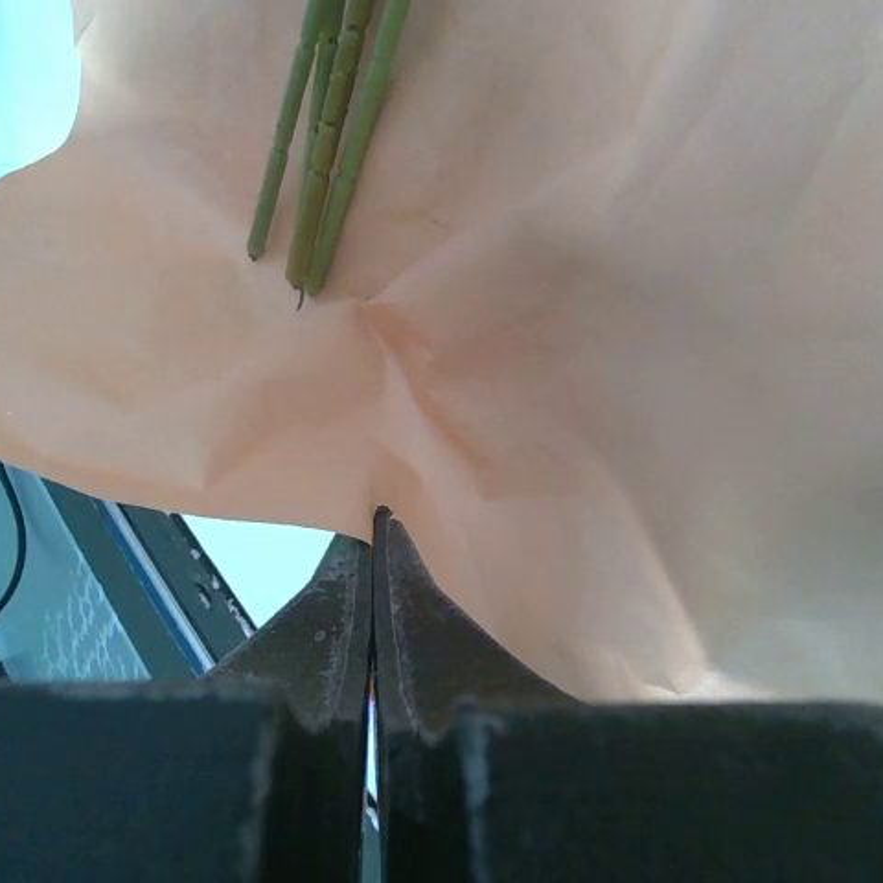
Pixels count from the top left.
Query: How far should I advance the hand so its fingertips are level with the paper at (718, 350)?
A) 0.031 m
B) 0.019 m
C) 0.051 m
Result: B
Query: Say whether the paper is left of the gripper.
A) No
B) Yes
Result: A
